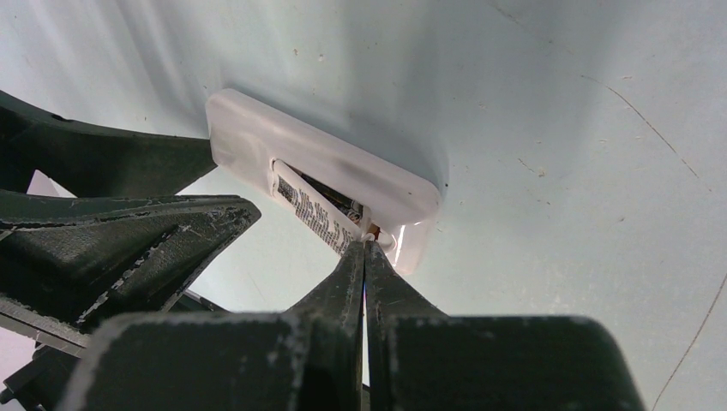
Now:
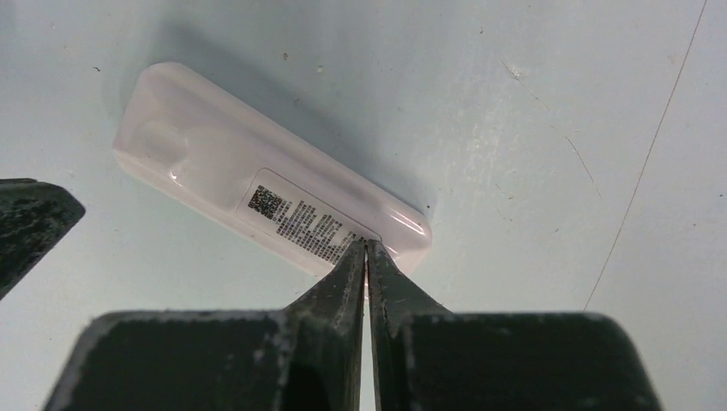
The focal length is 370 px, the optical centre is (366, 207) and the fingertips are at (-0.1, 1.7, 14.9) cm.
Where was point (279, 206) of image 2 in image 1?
[293, 192]
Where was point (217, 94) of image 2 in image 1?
[251, 103]
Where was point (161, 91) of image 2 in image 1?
[213, 112]
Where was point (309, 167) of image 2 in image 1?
[310, 156]
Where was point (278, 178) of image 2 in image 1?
[287, 167]
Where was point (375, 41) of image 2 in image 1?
[356, 19]
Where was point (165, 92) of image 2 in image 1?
[215, 112]
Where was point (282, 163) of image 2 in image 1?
[289, 155]
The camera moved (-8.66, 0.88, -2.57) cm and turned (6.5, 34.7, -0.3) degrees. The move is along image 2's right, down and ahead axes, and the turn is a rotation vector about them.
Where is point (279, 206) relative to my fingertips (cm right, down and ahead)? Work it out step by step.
In image 1: (293, 192)
Lens distortion: small
Without the rotation = (293, 192) rotated by (-6.5, -34.7, 0.3) degrees = (-16, 237)
Parallax in x = -16 - 279 = -295 px
Pixels from centre = -16 - 366 = -382 px
Depth = (focal length · move right - pixels from centre · move ahead) / parallax = (370 · (-8.66) - (-382) · (-2.57)) / (-295) = (-3204.2 - 981.74) / (-295) = -4185.94 / (-295) = 14.2 cm
Right of the camera = (x - centre x) · depth / focal length = (279 - 366) · 14.2 / 370 = -3.3 cm
Down from the camera = (y - centre y) · depth / focal length = (206 - 207) · 14.2 / 370 = 0.0 cm
Offset = (right, down, depth) - fingertips = (-3.3, 0.0, 14.2) - (-0.1, 1.7, 14.9) = (-3.2, -1.7, -0.7) cm
Would closing now pinch that exact spot? maybe
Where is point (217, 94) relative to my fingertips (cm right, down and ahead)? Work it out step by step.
In image 1: (251, 103)
Lens distortion: small
Without the rotation = (251, 103) rotated by (-6.5, -34.7, 0.3) degrees = (-93, 104)
Parallax in x = -93 - 217 = -310 px
Pixels from centre = -93 - 366 = -459 px
Depth = (focal length · move right - pixels from centre · move ahead) / parallax = (370 · (-8.66) - (-459) · (-2.57)) / (-310) = (-3204.2 - 1179.63) / (-310) = -4383.83 / (-310) = 14.1 cm
Right of the camera = (x - centre x) · depth / focal length = (217 - 366) · 14.1 / 370 = -5.7 cm
Down from the camera = (y - centre y) · depth / focal length = (94 - 207) · 14.1 / 370 = -4.3 cm
Offset = (right, down, depth) - fingertips = (-5.7, -4.3, 14.1) - (-0.1, 1.7, 14.9) = (-5.6, -6.0, -0.8) cm
Would closing now pinch that exact spot? no
